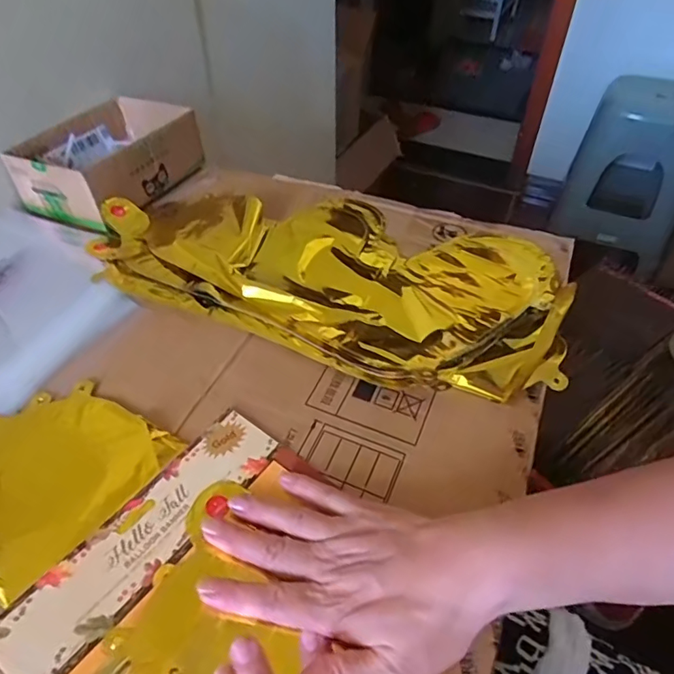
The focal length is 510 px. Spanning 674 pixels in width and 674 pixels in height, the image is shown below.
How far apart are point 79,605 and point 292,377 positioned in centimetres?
20.4

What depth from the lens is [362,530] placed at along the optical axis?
11.81 inches

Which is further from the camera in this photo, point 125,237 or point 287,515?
point 125,237

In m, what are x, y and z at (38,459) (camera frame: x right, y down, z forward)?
(-0.211, 0.087, 0.358)

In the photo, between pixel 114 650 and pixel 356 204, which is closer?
pixel 114 650

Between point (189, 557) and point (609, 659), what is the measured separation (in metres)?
0.390

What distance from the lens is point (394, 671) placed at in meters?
0.250

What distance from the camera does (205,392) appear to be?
1.319 feet

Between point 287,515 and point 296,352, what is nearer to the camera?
point 287,515

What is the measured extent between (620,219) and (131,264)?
180.3 centimetres

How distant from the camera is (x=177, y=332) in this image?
17.72 inches

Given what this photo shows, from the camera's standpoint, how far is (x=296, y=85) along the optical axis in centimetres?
130.8

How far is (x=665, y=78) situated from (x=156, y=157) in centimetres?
209.5

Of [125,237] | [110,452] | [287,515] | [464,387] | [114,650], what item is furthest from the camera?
[125,237]

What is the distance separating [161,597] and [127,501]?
71 mm

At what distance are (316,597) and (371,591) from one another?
0.032m

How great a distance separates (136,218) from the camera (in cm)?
55.2

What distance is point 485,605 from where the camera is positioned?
259mm

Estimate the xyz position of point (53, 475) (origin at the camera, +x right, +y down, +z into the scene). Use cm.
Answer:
(-19.6, 9.5, 35.0)

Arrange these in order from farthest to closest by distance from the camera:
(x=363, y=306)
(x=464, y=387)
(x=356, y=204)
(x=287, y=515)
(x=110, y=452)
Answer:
(x=356, y=204) → (x=363, y=306) → (x=464, y=387) → (x=110, y=452) → (x=287, y=515)

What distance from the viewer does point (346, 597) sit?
10.80 inches

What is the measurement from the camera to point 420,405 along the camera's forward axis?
39.2 centimetres

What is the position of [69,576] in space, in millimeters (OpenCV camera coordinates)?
(-160, 143, 302)
